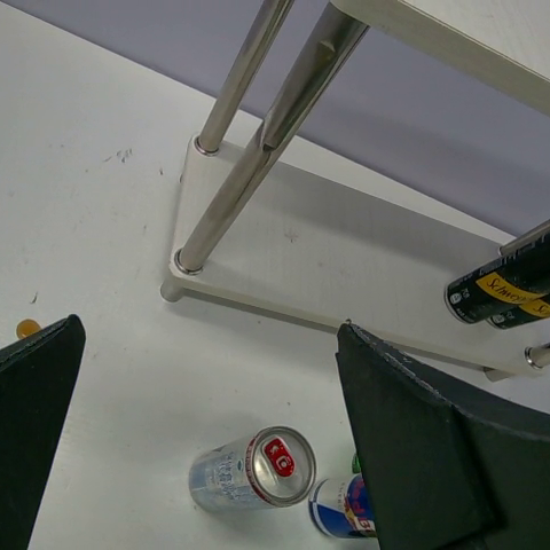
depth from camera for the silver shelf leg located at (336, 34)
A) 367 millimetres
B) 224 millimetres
B
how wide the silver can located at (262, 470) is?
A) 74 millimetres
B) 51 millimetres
B
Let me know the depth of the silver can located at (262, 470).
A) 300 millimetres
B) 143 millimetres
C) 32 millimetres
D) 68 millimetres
A
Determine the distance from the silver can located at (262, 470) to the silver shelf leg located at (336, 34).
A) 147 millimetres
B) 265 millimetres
B
